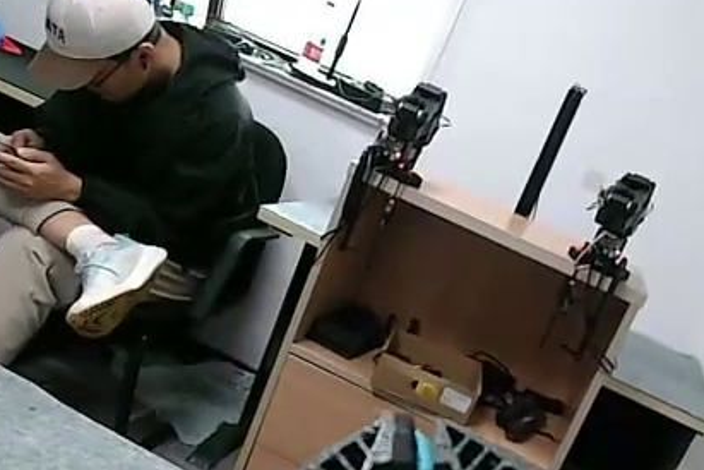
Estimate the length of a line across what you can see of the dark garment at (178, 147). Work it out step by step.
Actual size ≈ 40.8 cm
Edges: (83, 209), (246, 104)
Size in the image = √((246 − 83)² + (209 − 104)²) = 194 px
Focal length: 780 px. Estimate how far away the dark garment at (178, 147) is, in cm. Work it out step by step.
Distance from the camera = focal length × actual size / size in the image = 780 × 40.8 / 194 = 164.0 cm
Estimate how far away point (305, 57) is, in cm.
223.7
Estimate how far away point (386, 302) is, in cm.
166.4
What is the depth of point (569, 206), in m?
1.929
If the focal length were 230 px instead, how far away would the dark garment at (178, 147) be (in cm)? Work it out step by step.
Distance from the camera = focal length × actual size / size in the image = 230 × 40.8 / 194 = 48.4 cm
